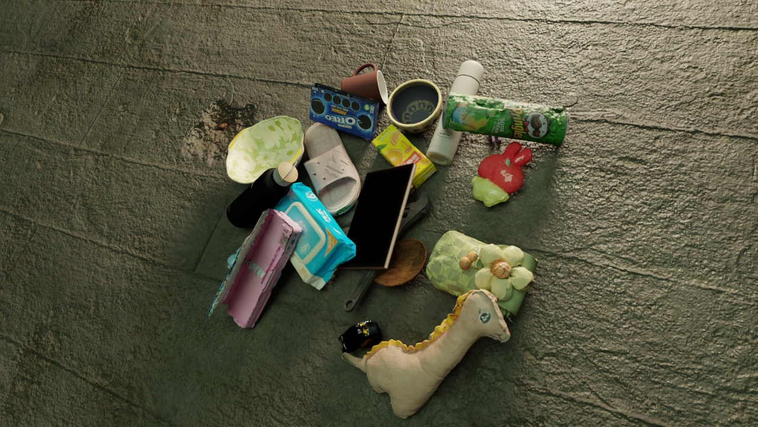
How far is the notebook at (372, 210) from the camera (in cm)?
103.5
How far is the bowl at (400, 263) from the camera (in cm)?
99.4
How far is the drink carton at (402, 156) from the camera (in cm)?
108.9
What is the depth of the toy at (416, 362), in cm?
87.4
